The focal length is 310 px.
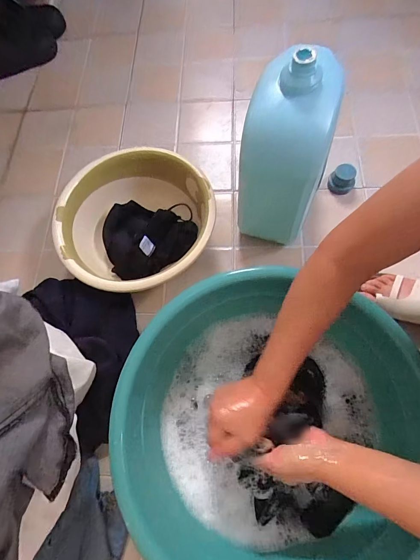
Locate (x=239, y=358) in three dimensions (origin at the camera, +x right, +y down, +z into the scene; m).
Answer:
(0.052, 0.137, 0.550)

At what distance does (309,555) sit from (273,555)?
4.7 centimetres

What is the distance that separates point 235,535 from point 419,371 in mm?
348

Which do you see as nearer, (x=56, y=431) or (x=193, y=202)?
(x=56, y=431)

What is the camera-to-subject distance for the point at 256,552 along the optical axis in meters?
0.434

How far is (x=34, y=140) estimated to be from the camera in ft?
2.882

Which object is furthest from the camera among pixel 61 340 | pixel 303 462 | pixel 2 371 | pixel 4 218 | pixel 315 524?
pixel 4 218

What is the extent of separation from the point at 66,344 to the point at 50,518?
0.247 m

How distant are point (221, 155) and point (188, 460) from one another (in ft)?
2.253

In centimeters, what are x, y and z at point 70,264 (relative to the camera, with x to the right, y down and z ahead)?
(-26.1, -2.9, 58.4)

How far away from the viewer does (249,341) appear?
56.6 cm

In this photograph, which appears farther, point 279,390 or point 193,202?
point 193,202

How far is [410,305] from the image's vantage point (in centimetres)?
57.7

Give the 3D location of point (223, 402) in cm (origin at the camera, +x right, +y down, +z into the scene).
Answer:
(1.8, 16.6, 42.0)

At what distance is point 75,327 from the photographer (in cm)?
61.1

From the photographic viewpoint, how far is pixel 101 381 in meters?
0.584

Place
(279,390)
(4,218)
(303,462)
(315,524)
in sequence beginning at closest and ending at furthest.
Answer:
(303,462) → (279,390) → (315,524) → (4,218)

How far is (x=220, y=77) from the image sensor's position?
838mm

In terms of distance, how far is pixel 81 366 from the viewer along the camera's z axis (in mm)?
499

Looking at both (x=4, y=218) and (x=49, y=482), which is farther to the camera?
(x=4, y=218)

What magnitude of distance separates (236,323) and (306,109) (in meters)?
0.357

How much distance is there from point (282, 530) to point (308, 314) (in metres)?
0.332

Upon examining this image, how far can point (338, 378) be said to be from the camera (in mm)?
529
